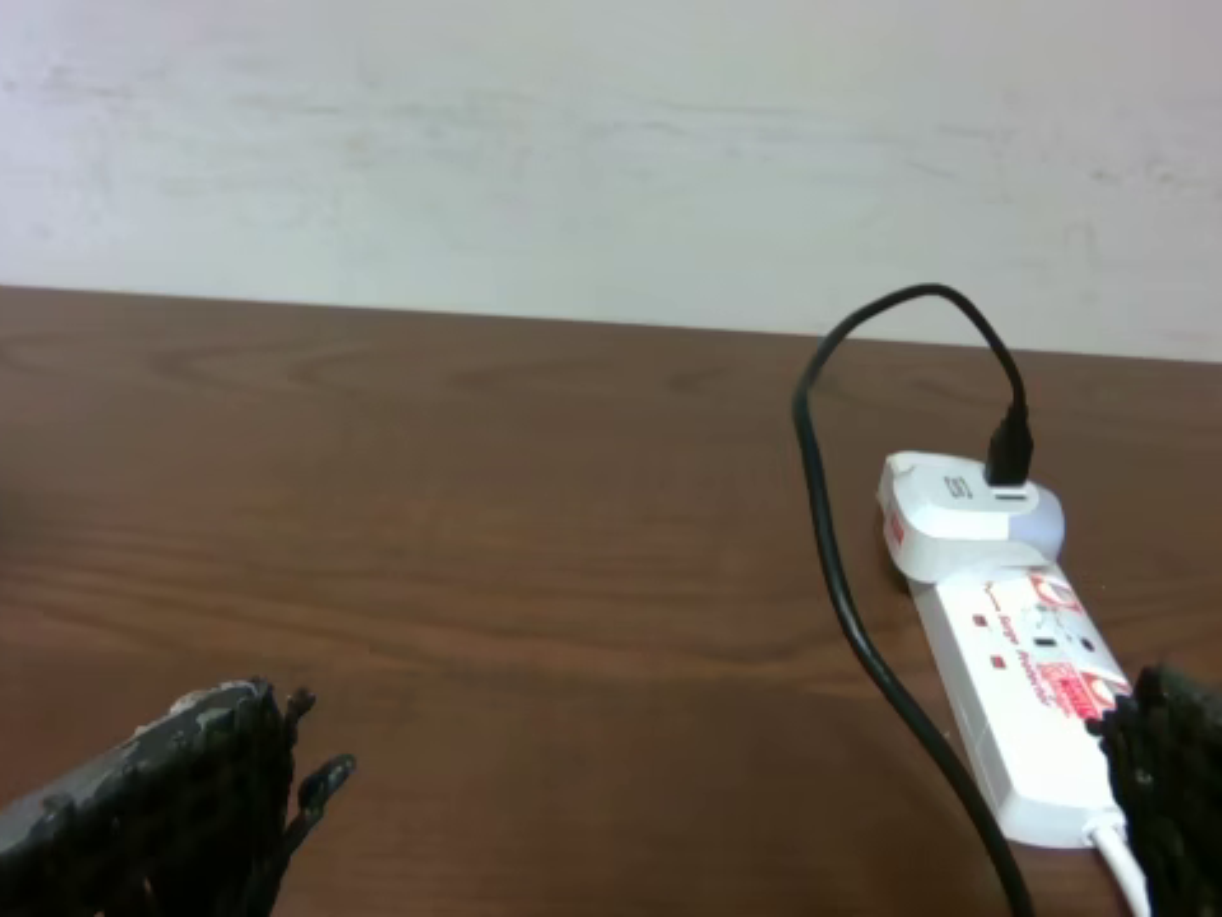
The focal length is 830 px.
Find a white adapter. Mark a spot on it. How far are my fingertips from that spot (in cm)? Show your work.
Where the fingertips would meet: pixel (685, 758), depth ≈ 9.5 cm
White adapter: pixel (1032, 673), depth ≈ 30.9 cm
Ahead = object depth - fingertip depth = 30.9 - 9.5 = 21.4 cm
Right of the fingertips ≈ 13.0 cm
Down from the fingertips ≈ 4.7 cm
Straight-line distance = sqrt(ahead^2 + right^2 + down^2) = sqrt(21.4^2 + 13.0^2 + 4.7^2) = 25.5 cm
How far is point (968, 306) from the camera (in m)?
0.61
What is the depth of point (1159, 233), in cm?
59.0
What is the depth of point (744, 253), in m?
0.60
